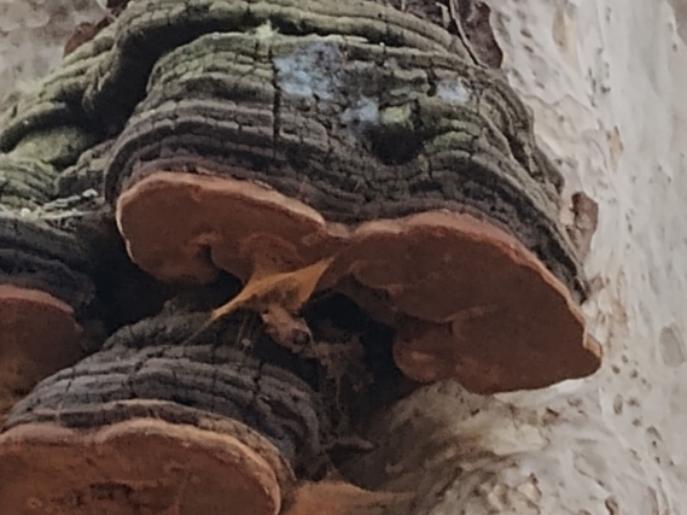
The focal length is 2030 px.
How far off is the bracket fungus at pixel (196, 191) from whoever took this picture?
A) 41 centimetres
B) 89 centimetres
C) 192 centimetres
B

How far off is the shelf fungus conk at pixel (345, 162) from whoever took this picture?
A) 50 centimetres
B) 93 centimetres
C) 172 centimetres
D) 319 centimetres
B

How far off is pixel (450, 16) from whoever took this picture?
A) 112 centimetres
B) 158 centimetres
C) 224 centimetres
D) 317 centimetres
A

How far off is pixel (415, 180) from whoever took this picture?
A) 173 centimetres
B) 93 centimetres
B

